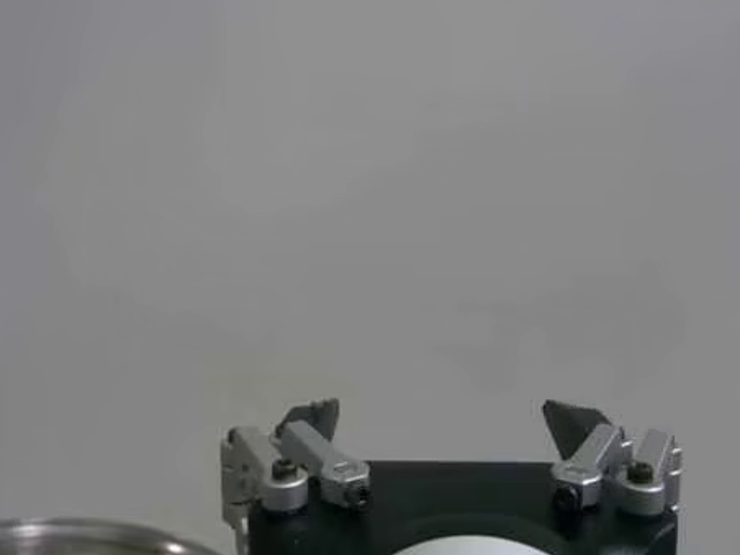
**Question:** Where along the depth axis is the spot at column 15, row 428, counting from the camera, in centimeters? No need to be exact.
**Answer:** Its depth is about 83 centimeters.

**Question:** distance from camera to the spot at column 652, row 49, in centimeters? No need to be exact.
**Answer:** About 48 centimeters from the camera.

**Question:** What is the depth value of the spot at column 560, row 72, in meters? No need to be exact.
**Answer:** The camera is 0.52 meters from the spot at column 560, row 72.

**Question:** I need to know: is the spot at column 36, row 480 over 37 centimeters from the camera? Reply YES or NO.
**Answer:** YES.

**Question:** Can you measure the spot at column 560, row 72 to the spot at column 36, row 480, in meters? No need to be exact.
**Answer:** It comes to 0.87 meters.

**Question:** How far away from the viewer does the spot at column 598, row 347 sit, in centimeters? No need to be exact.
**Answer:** I'd say 47 centimeters.

